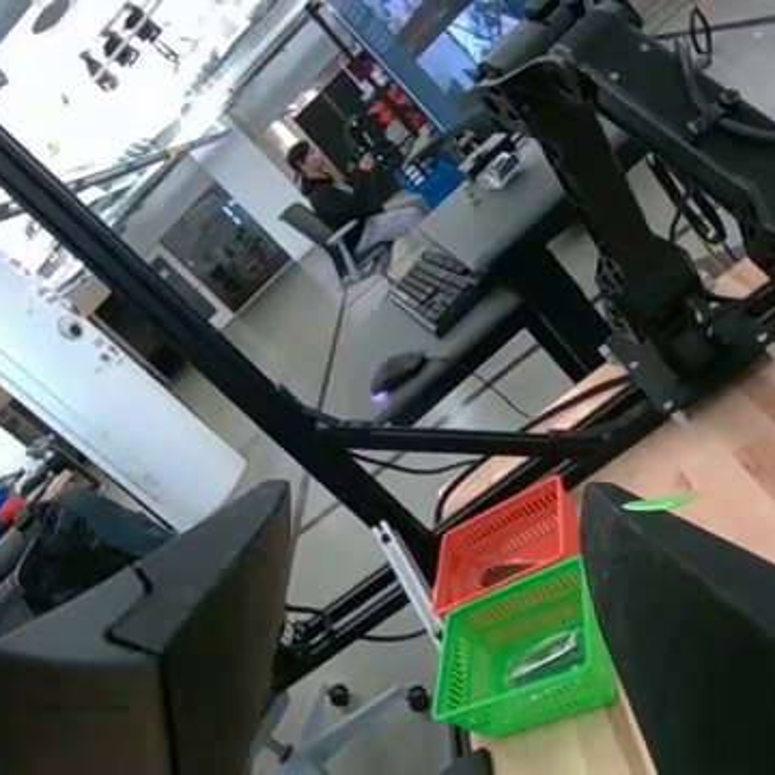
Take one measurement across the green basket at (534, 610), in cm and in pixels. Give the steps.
Physical size ~ 11.5 cm
Edges: (493, 592), (533, 724)
Size in pixels = sqrt((533 - 493)**2 + (724 - 592)**2) = 138 px
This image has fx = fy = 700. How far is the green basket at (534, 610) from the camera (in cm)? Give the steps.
Depth = focal length * physical size / size in pixels = 700 * 11.5 / 138 = 58.3 cm
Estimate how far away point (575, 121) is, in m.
0.518
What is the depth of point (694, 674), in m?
0.075
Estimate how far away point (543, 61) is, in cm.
43.8
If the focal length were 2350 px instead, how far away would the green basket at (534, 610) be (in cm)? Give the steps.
Depth = focal length * physical size / size in pixels = 2350 * 11.5 / 138 = 195.8 cm
